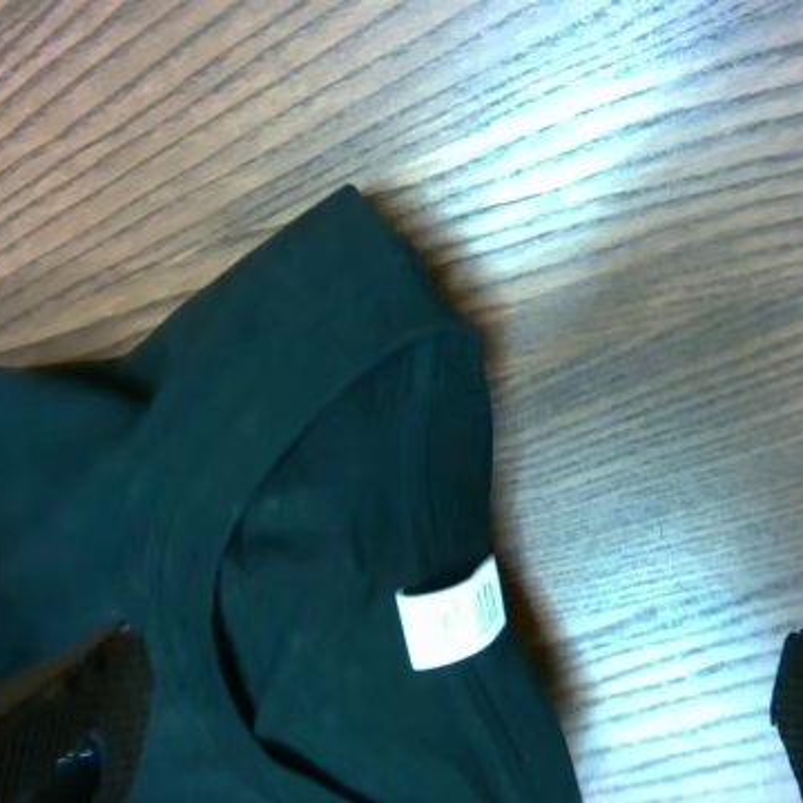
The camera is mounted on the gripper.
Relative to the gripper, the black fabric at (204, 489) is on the left.
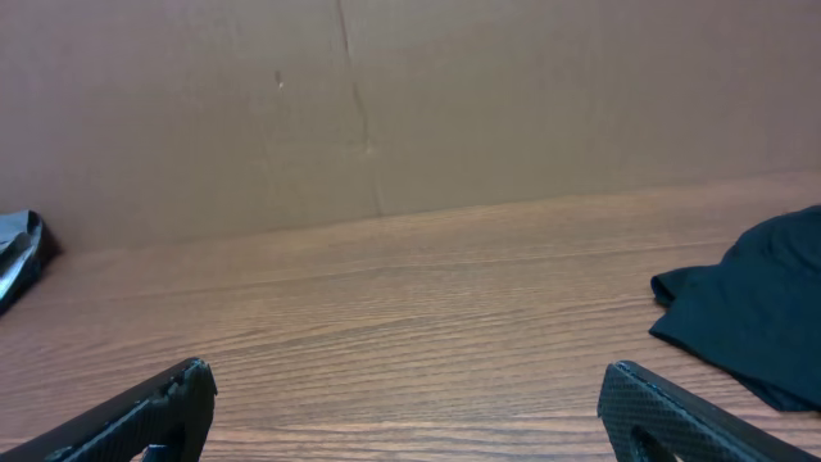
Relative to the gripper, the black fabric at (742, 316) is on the right.
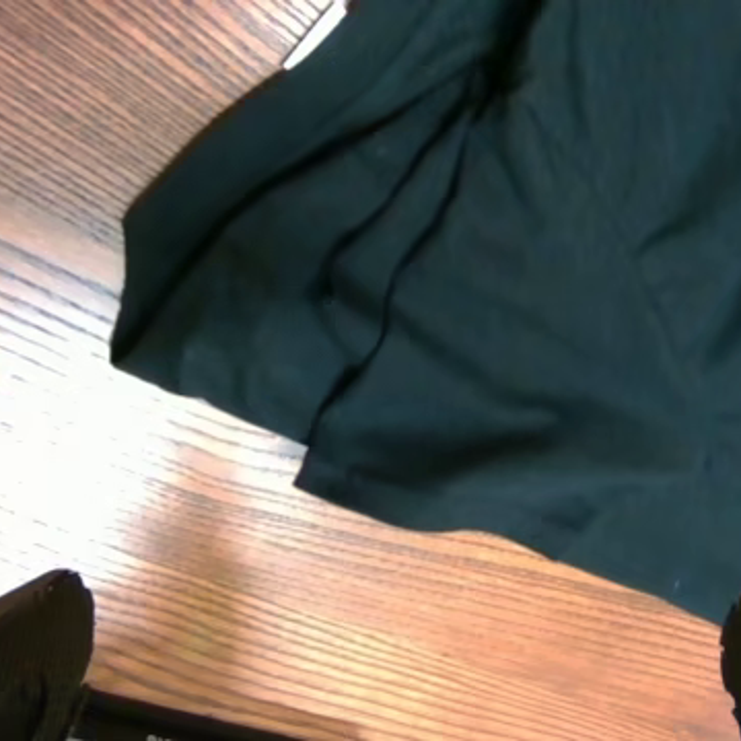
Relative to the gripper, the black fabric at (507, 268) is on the right.
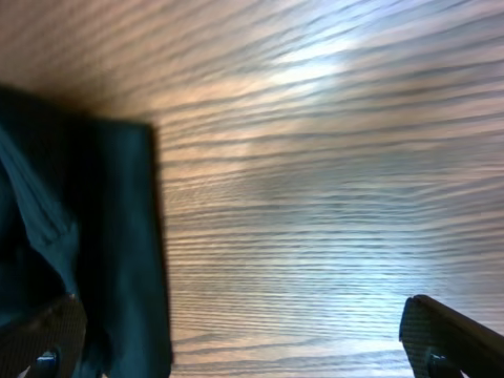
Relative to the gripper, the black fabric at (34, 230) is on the left.
